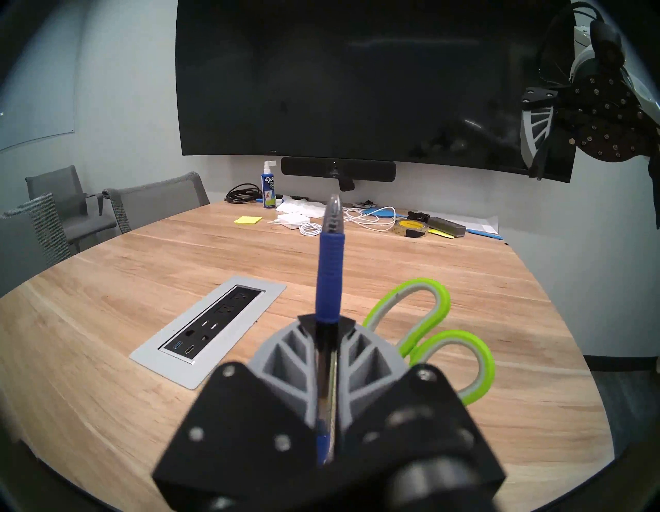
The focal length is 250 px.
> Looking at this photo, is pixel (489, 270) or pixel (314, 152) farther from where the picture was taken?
pixel (314, 152)
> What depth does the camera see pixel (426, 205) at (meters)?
1.050 metres
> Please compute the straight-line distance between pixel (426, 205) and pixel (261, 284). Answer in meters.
0.835 metres
